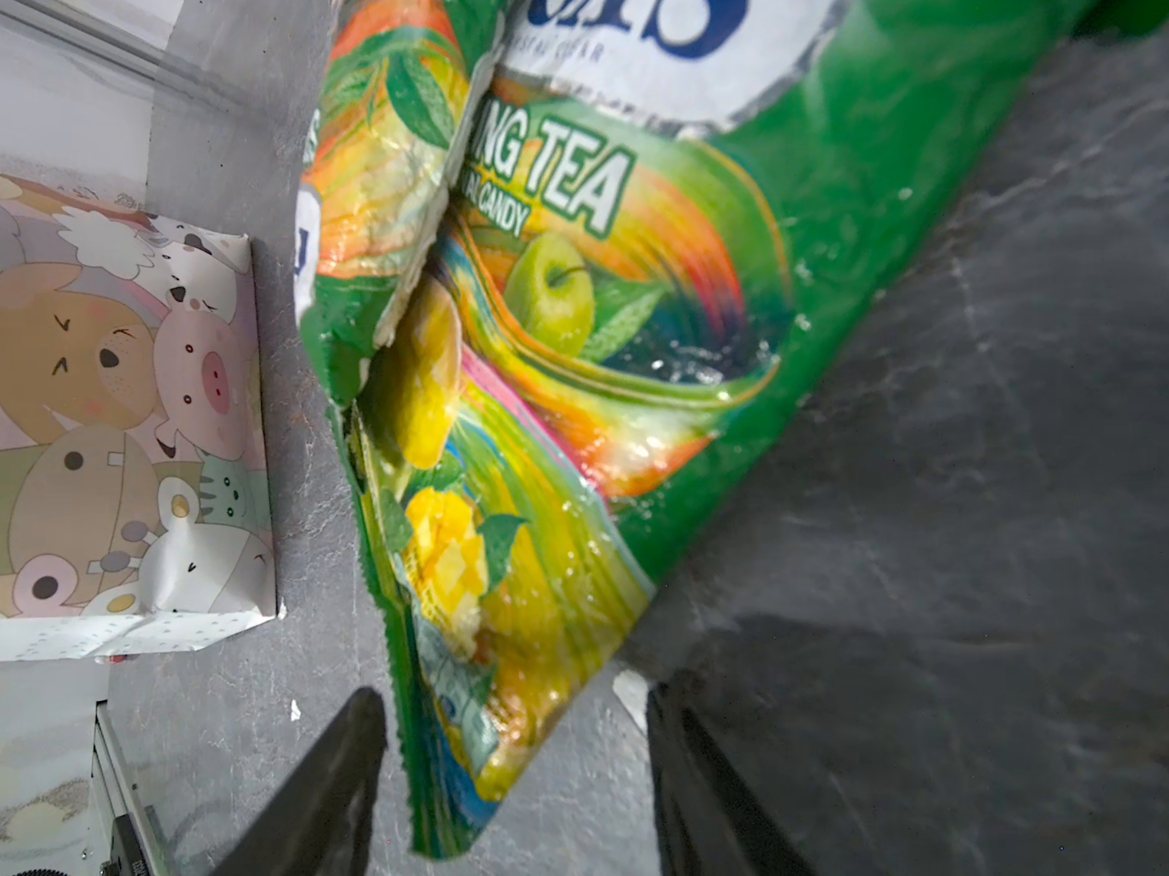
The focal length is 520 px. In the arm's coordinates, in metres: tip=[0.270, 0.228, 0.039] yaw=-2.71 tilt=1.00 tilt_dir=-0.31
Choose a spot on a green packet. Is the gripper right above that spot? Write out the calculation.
Green packet: pixel (728, 140)
Spot straight below the gripper: (503, 718)
Gap right in the picture ≈ 0.049 m
Gap up in the picture ≈ 0.079 m
Picture right, in the arm's axes = (cos(yaw), sin(yaw)) = (cos(-2.71), sin(-2.71)) = (-0.908, -0.418)
Picture up, in the arm's axes = (-sin(yaw), cos(yaw)) = (0.418, -0.908)
Move = gap right × picture right + gap up × picture up = 0.049 × (-0.908, -0.418) + 0.079 × (0.418, -0.908) = (-0.011, -0.092) m
Goal = tip + move = (0.270, 0.228) + (-0.011, -0.092) = (0.259, 0.136) m
Length of the move = √((-0.011)² + (-0.092)²) = 0.093 m
Lined up (within 0.02 m)? 0.093 ≥ 0.02, so no
